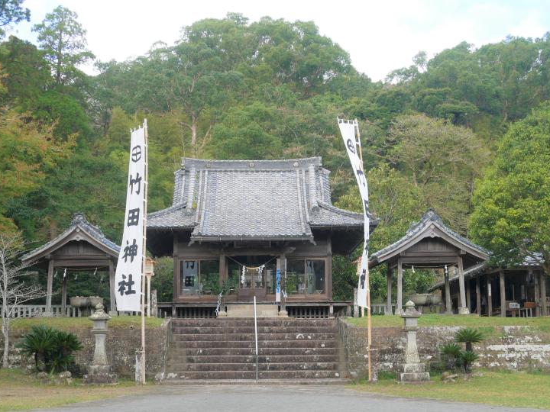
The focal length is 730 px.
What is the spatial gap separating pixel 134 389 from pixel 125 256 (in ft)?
11.9

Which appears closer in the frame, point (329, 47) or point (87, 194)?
point (87, 194)

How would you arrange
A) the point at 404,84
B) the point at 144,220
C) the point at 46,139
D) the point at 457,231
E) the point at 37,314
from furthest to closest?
the point at 404,84, the point at 457,231, the point at 46,139, the point at 37,314, the point at 144,220

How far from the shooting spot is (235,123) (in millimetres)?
51670

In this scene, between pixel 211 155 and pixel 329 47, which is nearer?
pixel 211 155

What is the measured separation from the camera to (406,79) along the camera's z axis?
213 ft

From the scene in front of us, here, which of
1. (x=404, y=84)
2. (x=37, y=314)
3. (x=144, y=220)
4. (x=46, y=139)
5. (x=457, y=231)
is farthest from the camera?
(x=404, y=84)

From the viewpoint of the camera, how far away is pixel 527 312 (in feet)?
112

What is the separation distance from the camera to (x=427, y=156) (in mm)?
47228

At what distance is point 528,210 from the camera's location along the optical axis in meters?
25.4

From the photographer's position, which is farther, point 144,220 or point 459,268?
point 459,268

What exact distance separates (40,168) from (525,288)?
25.3 metres

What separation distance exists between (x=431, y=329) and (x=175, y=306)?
1184 cm

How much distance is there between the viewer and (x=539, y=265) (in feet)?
99.7

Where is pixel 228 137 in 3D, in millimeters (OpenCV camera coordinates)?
(-3212, -4671, 49754)

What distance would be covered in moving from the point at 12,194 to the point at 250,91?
33.7m

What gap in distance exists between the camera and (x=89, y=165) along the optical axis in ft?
125

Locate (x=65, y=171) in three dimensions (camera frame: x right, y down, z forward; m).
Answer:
(-10.82, -1.79, 37.40)

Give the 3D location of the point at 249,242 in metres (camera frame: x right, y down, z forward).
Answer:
(-1.07, 1.52, 30.47)

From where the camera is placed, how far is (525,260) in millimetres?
29415

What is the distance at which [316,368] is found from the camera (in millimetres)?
21783

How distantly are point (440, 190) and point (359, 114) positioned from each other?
13448 millimetres

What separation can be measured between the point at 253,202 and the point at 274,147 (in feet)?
55.9
